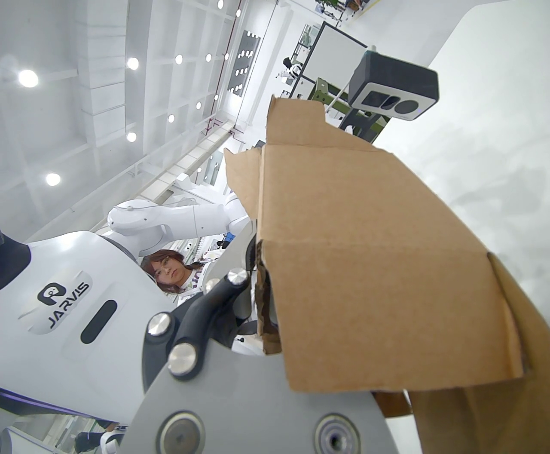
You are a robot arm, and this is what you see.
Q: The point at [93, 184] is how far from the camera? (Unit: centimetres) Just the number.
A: 412.5
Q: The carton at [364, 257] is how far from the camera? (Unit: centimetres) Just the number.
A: 6.1
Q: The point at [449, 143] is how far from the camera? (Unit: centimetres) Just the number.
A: 29.8
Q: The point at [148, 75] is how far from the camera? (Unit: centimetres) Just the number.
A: 426.7
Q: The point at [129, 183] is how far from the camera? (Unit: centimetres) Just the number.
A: 471.4
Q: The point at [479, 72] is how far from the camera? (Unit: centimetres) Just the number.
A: 28.0
